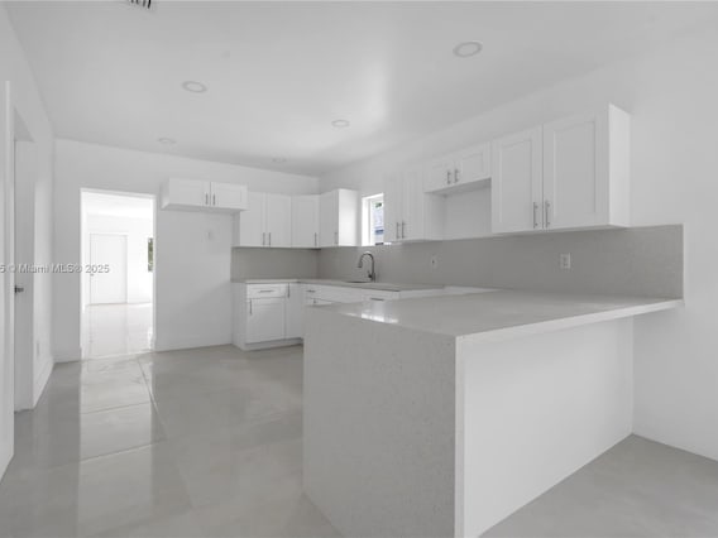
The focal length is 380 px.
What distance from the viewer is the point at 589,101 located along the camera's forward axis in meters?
2.82

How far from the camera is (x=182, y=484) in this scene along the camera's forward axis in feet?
6.28

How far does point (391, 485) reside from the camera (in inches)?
53.9

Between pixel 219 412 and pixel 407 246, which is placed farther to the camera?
pixel 407 246

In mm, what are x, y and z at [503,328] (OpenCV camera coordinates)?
(464, 193, 1244)

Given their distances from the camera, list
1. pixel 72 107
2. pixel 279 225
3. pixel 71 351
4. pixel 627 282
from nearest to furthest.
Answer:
1. pixel 627 282
2. pixel 72 107
3. pixel 71 351
4. pixel 279 225

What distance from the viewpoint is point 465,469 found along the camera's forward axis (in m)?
1.51

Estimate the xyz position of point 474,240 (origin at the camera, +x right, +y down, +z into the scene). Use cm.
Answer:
(109, -27, 367)

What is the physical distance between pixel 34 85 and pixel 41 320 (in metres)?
1.98

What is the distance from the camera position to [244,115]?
3.61 m

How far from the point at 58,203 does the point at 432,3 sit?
14.5 feet

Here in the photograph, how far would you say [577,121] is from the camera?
2533 mm

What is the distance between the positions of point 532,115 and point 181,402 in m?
3.67

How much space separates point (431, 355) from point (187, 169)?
4.88 meters

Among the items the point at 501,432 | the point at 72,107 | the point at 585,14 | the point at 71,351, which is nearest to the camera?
the point at 501,432

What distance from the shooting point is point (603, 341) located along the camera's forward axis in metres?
2.38

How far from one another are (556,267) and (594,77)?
138 cm

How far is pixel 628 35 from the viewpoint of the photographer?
2395 mm

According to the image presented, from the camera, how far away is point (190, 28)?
228 centimetres

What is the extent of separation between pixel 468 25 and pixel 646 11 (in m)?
0.96

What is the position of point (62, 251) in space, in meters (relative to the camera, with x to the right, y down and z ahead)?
(-3.34, -0.19, 4.26)

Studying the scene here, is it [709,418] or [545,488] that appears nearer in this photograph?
[545,488]

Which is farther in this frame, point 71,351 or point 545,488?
point 71,351
